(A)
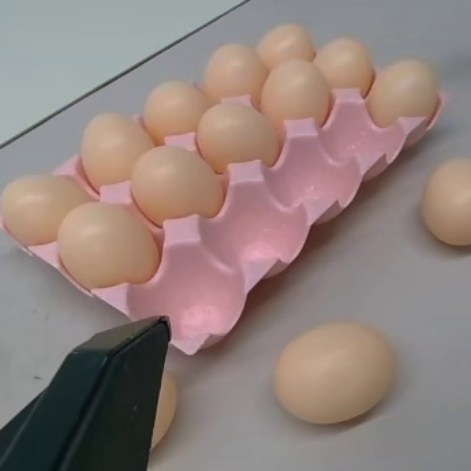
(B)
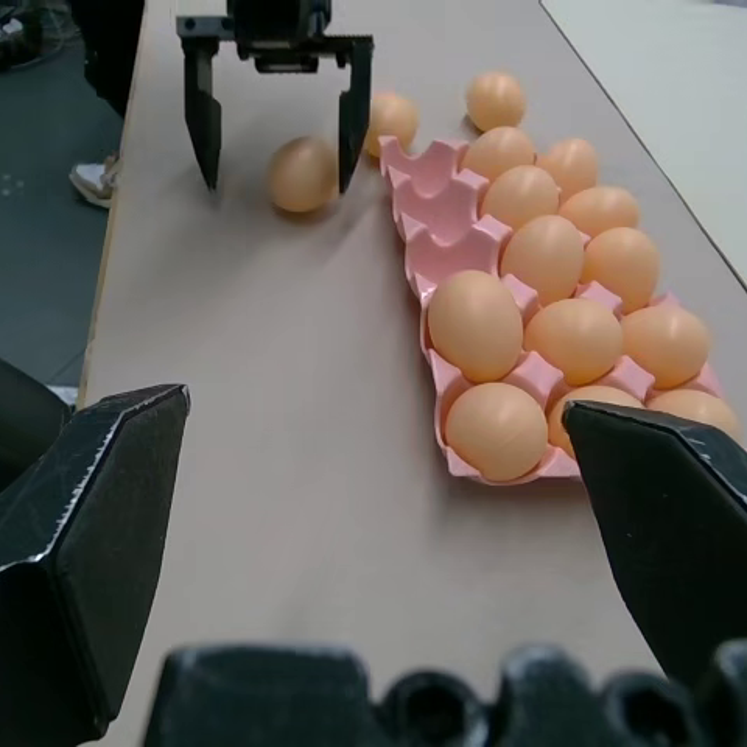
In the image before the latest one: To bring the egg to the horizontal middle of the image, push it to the left.
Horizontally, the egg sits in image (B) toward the right.
